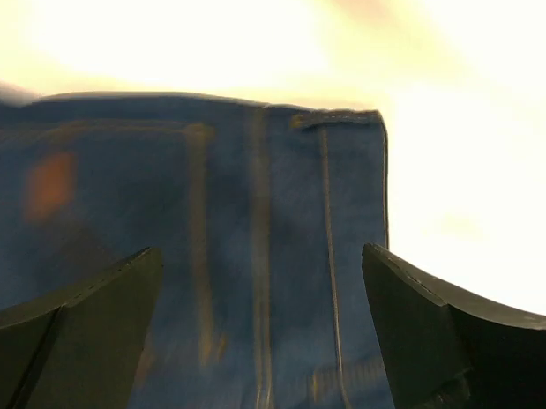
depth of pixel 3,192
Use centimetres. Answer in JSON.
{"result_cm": 23.1}
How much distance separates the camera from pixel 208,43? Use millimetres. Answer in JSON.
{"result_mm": 244}
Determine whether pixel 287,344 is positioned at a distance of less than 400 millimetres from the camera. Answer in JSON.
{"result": true}
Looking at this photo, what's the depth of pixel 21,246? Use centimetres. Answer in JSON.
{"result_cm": 23.0}
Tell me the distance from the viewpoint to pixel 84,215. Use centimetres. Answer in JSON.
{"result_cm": 23.1}
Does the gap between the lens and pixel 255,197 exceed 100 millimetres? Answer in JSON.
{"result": true}
